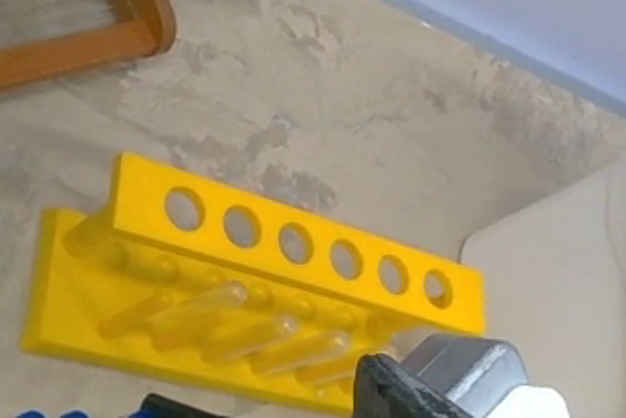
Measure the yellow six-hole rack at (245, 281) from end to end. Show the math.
Actual size ≈ 24.2 cm
Edge pixels: (39, 243), (476, 334)
Size in the image = √((476 − 39)² + (334 − 243)²) = 446 px
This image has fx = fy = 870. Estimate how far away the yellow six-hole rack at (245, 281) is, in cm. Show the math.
Distance from the camera = focal length × actual size ÷ size in the image = 870 × 24.2 ÷ 446 = 47.2 cm
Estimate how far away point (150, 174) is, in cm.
40.2
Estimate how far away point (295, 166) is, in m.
0.57
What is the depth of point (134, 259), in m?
0.47
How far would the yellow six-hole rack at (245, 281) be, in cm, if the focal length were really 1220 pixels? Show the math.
Distance from the camera = focal length × actual size ÷ size in the image = 1220 × 24.2 ÷ 446 = 66.2 cm
